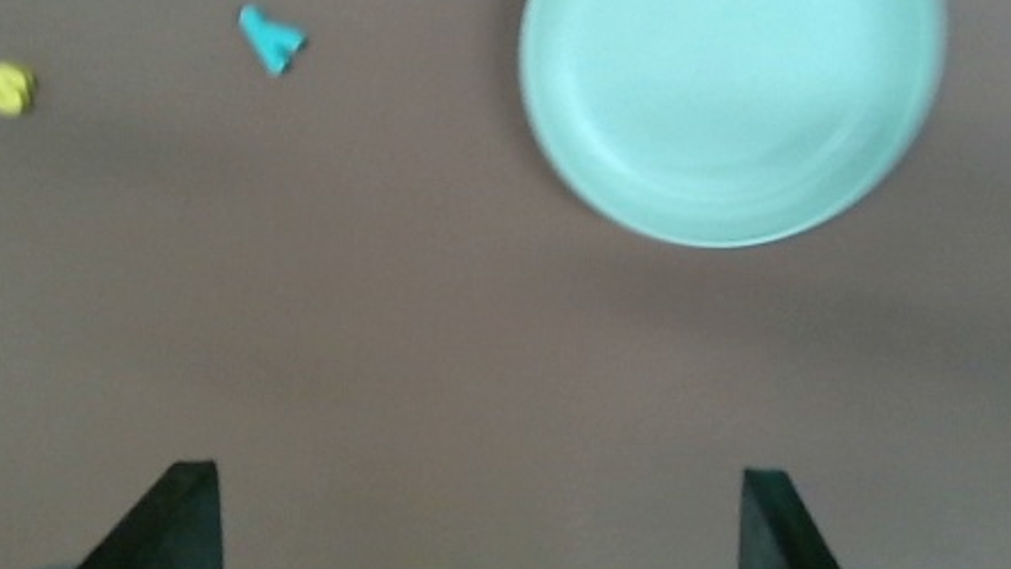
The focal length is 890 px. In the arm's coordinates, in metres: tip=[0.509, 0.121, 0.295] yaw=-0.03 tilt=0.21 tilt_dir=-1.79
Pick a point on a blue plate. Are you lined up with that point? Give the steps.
Blue plate: pixel (732, 28)
Spot straight below the gripper: (542, 99)
Error right in the image ≈ 0.093 m
Error up in the image ≈ 0.032 m
Image right, in the arm's axes = (cos(yaw), sin(yaw)) = (cos(-0.03), sin(-0.03)) = (1.000, -0.030)
Image up, in the arm's axes = (-sin(yaw), cos(yaw)) = (0.030, 1.000)
Move = error right * image right + error up * image up = 0.093 * (1.000, -0.030) + 0.032 * (0.030, 1.000) = (0.094, 0.029) m
Target = tip + move = (0.509, 0.121) + (0.094, 0.029) = (0.603, 0.150) m
Distance to move = sqrt(0.094^2 + 0.029^2) = 0.098 m
Lined up (within 0.02 m)? 0.098 >= 0.02, so no
